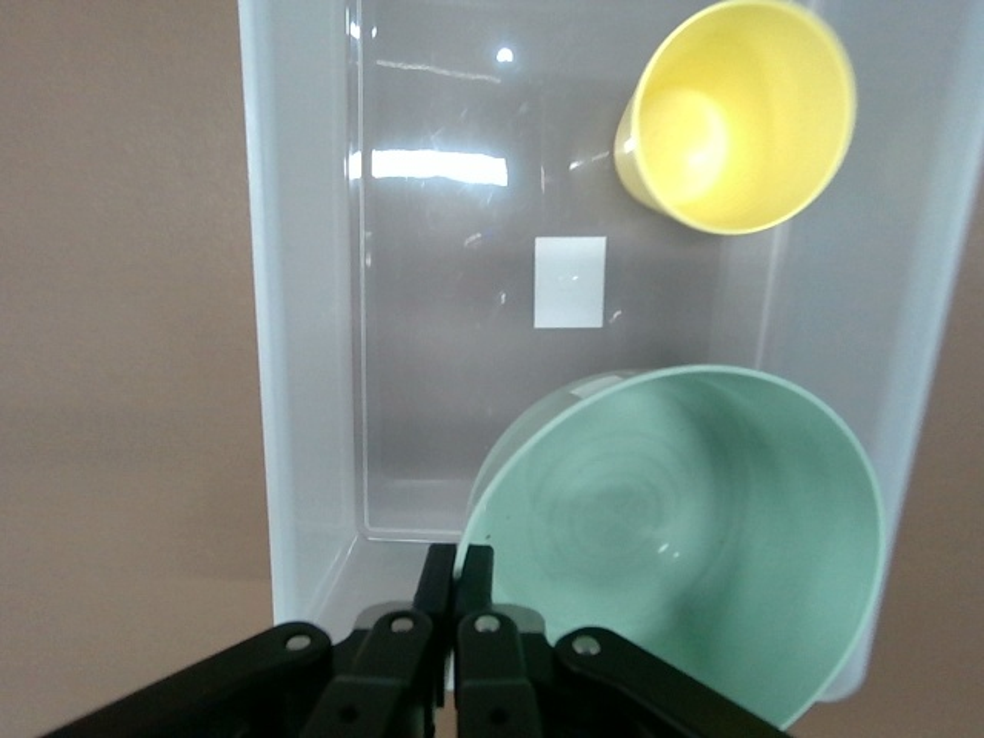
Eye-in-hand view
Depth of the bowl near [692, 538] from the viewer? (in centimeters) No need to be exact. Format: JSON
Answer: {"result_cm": 22}
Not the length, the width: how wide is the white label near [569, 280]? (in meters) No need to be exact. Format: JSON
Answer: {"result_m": 0.04}
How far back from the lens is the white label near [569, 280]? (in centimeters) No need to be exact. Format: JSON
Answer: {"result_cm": 30}
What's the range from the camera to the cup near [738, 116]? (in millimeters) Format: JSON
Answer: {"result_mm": 266}
